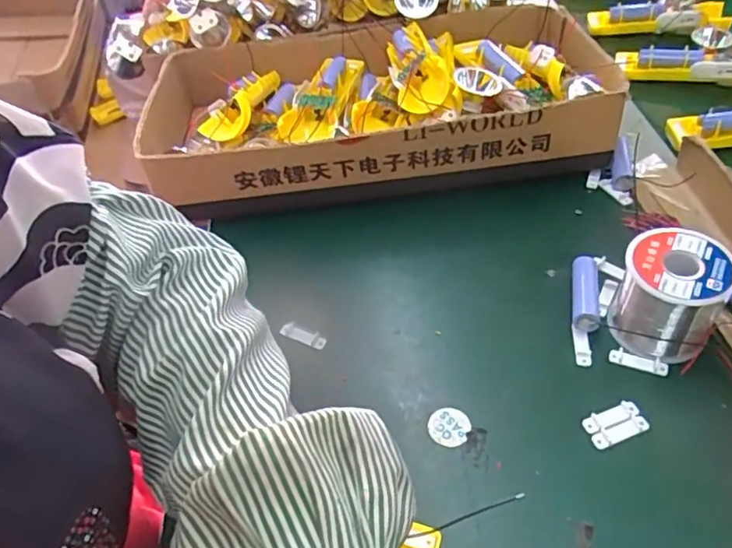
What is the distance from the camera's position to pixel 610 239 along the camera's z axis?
18.43 inches

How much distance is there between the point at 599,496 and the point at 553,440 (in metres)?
0.041

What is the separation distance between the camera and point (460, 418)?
380 millimetres

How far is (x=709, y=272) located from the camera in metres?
0.363

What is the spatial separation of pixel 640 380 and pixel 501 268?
13.5 centimetres

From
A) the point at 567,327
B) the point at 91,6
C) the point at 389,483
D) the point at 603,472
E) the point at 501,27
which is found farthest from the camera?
the point at 91,6

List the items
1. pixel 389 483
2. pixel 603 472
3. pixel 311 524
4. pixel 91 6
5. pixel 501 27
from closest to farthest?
pixel 311 524 < pixel 389 483 < pixel 603 472 < pixel 501 27 < pixel 91 6

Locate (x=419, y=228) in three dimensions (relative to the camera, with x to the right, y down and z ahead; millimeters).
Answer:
(47, -40, 515)

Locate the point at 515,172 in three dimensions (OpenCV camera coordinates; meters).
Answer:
(0.136, -0.092, 0.530)

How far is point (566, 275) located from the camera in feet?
1.489

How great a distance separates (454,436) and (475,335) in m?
0.084

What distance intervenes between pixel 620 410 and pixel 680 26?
554 millimetres

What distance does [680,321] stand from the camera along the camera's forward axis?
1.198 ft

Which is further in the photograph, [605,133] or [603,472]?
[605,133]

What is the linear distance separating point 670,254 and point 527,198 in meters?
0.164

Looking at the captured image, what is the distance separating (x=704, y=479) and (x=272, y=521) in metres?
0.261

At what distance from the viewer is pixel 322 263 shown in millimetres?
497

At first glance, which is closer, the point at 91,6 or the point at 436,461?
the point at 436,461

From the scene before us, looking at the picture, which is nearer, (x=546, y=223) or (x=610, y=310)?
(x=610, y=310)

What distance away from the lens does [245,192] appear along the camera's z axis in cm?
51.4

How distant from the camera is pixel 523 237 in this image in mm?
489

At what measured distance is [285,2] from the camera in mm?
663

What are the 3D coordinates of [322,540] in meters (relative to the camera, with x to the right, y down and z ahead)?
(-0.016, 0.101, 0.224)
